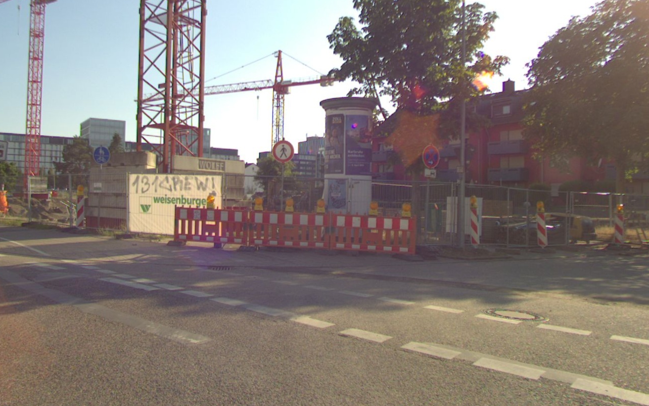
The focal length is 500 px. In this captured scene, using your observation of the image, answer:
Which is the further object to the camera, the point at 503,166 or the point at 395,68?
the point at 503,166

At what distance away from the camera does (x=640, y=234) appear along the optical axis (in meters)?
23.6

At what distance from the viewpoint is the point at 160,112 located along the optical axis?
64.4 feet

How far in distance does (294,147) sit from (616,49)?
15529 mm

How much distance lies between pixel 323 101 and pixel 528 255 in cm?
743

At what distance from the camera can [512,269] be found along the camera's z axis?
461 inches

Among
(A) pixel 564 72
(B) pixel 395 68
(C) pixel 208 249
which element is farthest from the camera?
(A) pixel 564 72

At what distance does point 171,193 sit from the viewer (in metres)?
14.3

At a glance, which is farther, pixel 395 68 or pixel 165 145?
pixel 165 145

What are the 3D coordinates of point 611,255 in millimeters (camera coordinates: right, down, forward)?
(8669, 1527, 16991)

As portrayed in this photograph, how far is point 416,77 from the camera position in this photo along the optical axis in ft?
49.5

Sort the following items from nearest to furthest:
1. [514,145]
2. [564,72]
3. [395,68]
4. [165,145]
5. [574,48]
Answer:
[395,68] < [165,145] < [574,48] < [564,72] < [514,145]

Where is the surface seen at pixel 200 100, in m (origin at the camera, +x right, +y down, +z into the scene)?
(-5.26, -4.21, 20.76)

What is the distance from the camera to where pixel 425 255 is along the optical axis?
1357 cm

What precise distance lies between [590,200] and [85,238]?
157 feet

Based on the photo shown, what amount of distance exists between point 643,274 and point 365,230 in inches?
241

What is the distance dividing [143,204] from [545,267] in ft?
35.3

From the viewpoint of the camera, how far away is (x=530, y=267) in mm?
12364

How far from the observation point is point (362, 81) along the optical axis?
54.9 feet

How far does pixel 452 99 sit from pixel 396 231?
14.3 feet

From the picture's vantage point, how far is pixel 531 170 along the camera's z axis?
179 ft

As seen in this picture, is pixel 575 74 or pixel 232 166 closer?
pixel 232 166

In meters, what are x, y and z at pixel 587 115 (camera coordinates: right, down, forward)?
(10.38, -3.47, 21.70)
